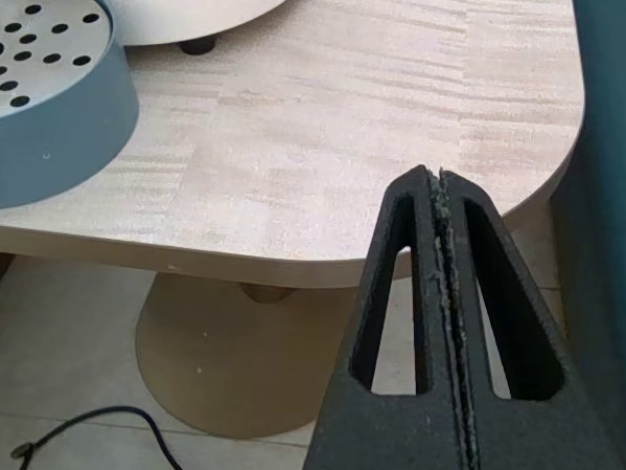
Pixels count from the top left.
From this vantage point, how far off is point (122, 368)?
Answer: 108.4 cm
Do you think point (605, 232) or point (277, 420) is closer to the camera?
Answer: Point (605, 232)
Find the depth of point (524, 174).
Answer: 32.7 cm
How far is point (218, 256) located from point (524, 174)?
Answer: 15.3 cm
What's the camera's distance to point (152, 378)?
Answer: 105.8 cm
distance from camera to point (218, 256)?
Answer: 30.4 cm
